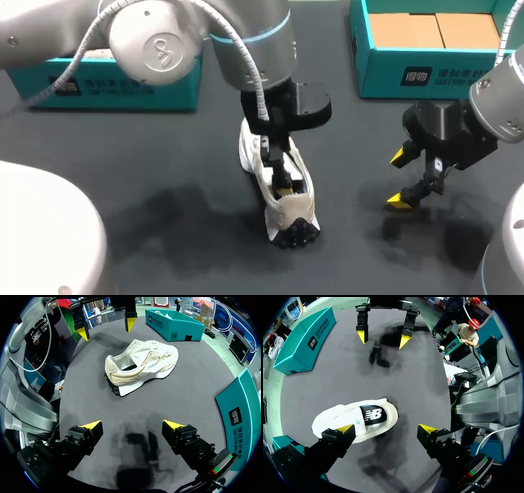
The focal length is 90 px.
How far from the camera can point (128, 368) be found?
0.970 feet

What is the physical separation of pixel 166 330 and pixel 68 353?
301.4cm

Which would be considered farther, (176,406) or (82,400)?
(82,400)

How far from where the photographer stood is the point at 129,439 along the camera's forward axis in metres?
0.209

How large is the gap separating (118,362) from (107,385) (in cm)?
9.5

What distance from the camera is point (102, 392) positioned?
291 millimetres

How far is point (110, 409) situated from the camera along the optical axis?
0.845 feet

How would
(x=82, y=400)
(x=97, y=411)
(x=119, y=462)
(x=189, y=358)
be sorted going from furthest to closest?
1. (x=189, y=358)
2. (x=82, y=400)
3. (x=97, y=411)
4. (x=119, y=462)

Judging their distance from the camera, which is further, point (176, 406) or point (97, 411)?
point (97, 411)

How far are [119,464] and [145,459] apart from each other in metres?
0.075

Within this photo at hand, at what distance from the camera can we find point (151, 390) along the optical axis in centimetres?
27.1

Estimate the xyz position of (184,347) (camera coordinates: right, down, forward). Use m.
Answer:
(0.286, -0.237, 0.365)

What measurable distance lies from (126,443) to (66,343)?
4597 millimetres

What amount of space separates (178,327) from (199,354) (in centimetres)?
18.1

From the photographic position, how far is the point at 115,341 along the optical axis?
0.453 metres

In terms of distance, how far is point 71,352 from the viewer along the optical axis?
215.1 centimetres

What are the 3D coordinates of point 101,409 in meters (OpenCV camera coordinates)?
(-0.097, 0.058, 0.261)

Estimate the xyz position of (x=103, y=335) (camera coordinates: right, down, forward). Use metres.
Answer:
(-0.215, -0.421, 0.533)

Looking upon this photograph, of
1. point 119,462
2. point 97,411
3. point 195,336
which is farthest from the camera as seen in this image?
point 195,336

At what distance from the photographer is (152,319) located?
42.6 cm

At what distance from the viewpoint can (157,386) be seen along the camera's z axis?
27.6 cm

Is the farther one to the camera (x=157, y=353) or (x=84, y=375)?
(x=84, y=375)

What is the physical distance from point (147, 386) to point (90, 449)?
0.244 m
